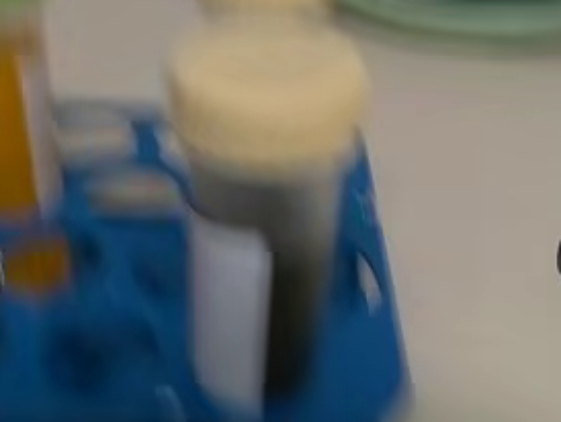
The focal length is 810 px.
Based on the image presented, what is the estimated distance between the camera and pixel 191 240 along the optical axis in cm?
15.2

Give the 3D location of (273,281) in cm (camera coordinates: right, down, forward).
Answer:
(-0.2, 1.3, 14.9)

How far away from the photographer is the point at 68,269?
215 mm

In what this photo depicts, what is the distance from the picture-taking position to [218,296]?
0.500ft

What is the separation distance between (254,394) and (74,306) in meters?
0.055

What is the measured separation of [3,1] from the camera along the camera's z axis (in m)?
0.182

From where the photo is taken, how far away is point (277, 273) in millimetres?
148

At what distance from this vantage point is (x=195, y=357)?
168 mm

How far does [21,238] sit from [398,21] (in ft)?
0.963

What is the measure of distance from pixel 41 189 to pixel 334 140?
0.112 m

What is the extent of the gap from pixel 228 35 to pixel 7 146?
0.085 metres

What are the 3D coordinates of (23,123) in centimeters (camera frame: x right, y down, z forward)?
(-6.6, -2.2, 20.4)

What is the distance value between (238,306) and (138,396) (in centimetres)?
3.6

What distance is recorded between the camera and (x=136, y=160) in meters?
0.247

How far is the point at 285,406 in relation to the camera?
168mm

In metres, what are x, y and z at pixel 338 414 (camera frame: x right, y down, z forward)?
(0.012, 0.042, 0.168)

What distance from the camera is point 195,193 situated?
146mm
